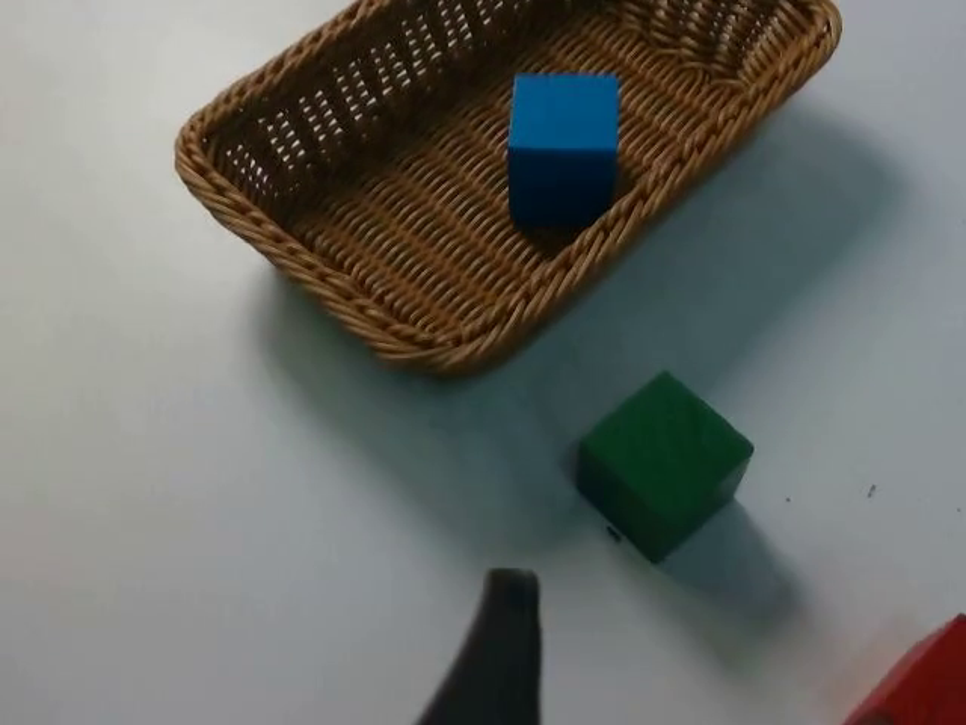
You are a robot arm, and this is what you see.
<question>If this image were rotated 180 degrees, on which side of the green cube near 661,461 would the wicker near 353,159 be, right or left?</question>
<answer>right</answer>
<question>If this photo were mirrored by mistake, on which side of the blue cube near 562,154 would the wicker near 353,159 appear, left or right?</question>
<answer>right</answer>
